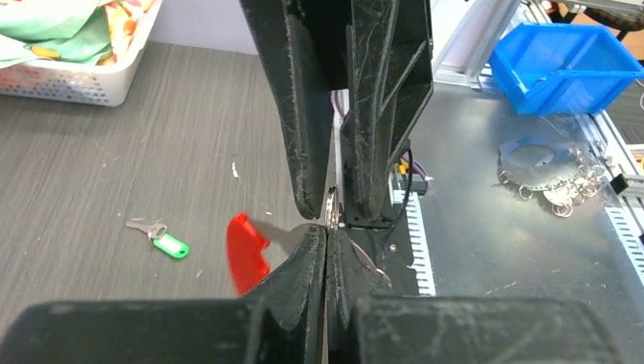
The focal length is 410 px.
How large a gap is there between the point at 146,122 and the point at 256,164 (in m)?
0.185

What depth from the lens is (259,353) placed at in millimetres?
39

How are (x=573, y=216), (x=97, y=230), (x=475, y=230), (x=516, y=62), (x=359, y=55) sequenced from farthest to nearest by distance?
(x=516, y=62) > (x=573, y=216) > (x=475, y=230) > (x=97, y=230) > (x=359, y=55)

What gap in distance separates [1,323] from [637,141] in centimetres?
269.2

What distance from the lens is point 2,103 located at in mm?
620

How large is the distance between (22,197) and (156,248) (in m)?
0.189

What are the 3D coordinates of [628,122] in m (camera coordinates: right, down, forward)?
(1.712, -0.332, 2.253)

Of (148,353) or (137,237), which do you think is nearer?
(148,353)

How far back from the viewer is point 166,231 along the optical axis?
0.537 m

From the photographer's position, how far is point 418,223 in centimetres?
60.8

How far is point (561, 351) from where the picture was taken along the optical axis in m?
0.031

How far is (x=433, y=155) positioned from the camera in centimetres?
69.9

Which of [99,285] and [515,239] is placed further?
[515,239]

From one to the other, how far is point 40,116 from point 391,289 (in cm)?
56.8

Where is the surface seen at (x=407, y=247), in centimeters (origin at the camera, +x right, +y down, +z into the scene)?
(12.0, 9.3, 57.7)

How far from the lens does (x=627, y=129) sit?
2.209m

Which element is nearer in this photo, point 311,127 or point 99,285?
point 311,127

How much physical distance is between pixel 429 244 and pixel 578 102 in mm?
478

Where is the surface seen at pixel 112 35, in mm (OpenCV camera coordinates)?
(-300, -210, 598)

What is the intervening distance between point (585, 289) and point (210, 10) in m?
0.764

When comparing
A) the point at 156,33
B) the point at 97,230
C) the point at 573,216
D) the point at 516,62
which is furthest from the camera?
the point at 516,62

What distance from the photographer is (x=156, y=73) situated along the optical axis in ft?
2.346

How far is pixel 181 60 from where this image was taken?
744 mm
